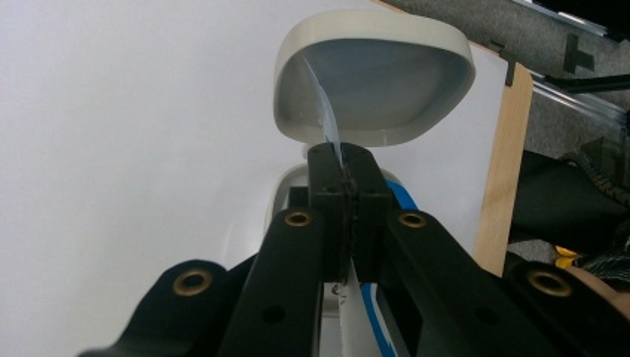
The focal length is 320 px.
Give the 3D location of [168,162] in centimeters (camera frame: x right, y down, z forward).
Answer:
(-11.7, -1.3, 25.7)

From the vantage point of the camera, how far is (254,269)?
6.2cm

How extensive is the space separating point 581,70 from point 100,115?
1.566 m

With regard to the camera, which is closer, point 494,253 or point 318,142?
point 318,142

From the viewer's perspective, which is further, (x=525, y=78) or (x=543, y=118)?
(x=543, y=118)

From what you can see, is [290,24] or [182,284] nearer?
[182,284]

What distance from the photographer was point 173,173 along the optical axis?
0.837ft

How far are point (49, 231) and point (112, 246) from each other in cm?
4.4

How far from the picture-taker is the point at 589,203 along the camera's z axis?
0.330 meters

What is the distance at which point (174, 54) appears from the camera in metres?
0.285

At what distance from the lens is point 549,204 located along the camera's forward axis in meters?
0.339

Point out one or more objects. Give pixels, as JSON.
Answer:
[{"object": "pouch", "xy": [327, 127]}]

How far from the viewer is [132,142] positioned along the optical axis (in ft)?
0.843

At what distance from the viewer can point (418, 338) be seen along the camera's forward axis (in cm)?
6.8

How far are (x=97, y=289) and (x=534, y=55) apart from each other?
147.5cm

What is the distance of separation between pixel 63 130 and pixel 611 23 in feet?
5.432

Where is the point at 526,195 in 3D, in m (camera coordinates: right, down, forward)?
(0.227, 0.018, 0.344)

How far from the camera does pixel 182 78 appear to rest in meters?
0.280
